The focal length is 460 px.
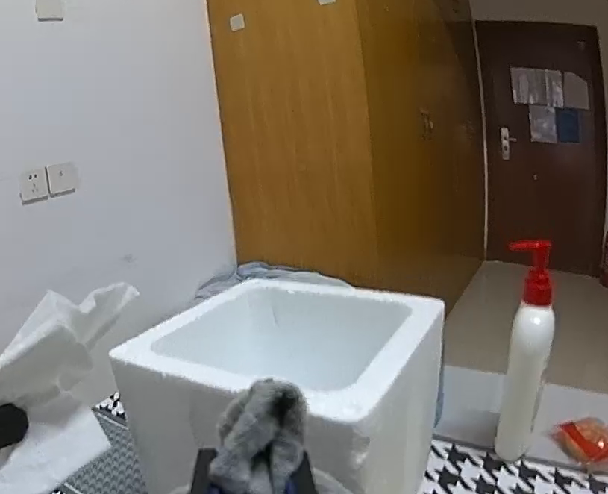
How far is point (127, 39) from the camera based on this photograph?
1.285 m

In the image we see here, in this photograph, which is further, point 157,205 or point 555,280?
point 555,280

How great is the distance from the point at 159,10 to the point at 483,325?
2.215 m

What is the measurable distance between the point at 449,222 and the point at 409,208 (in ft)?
2.547

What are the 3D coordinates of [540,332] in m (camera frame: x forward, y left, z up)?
(0.340, -0.198, -0.060)

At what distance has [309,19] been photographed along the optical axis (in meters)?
1.414

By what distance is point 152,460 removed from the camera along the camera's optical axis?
0.274 m

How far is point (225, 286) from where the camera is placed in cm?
163.5

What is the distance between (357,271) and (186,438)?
134.1 cm

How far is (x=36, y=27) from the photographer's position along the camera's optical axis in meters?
1.011

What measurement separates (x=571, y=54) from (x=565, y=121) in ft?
1.847

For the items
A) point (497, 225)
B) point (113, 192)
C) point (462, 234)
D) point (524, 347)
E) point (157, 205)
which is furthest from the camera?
point (497, 225)

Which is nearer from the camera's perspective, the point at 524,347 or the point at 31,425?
the point at 31,425

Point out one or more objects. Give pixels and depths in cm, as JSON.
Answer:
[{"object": "white tissue", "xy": [42, 391], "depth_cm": 17.1}, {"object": "white foam box", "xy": [344, 413], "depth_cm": 19.6}, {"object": "grey sock", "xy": [262, 458], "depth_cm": 10.2}, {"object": "white pump bottle", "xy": [527, 376], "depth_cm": 34.4}]

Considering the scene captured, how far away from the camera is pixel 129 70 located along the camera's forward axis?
130.4cm

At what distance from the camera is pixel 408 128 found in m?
1.760

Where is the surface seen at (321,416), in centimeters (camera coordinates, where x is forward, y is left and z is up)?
(19.7, -0.9, -7.6)

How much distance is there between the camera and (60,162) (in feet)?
3.693
